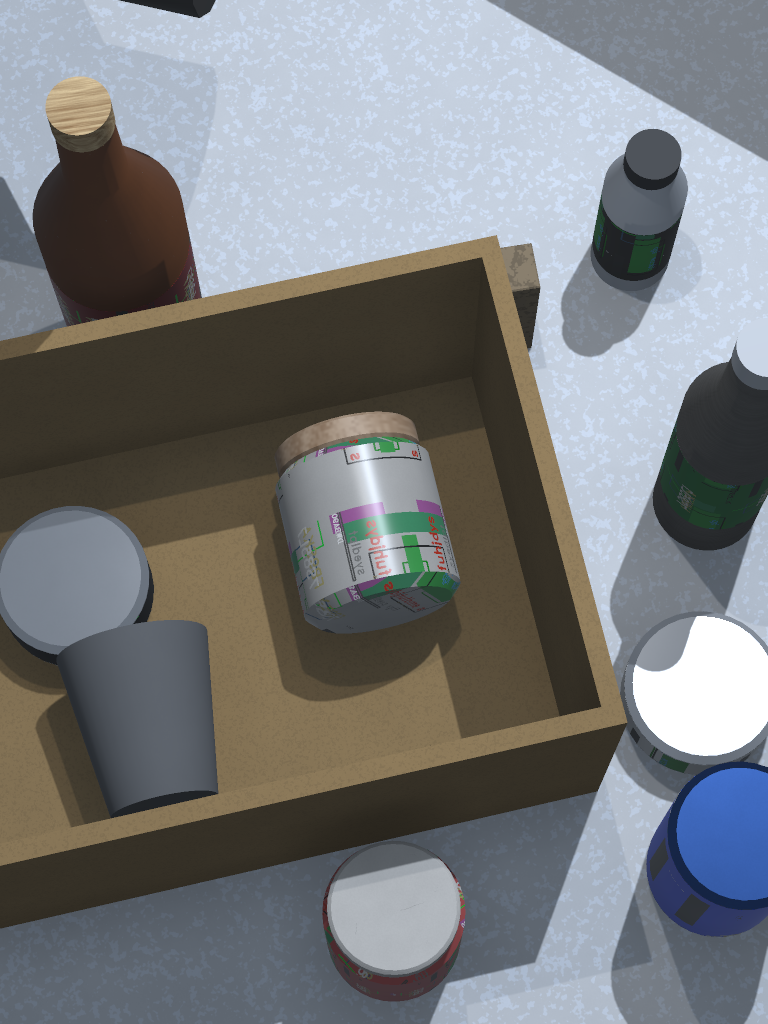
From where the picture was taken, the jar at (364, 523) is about 1.22 m away.
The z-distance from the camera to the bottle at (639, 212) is 1.26 m.
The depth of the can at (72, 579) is 1.26 m.
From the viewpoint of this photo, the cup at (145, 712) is 1.20 m away.
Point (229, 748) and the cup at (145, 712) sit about 0.08 m from each other.
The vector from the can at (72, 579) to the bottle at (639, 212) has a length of 0.37 m.
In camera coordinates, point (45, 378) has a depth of 1.19 m.
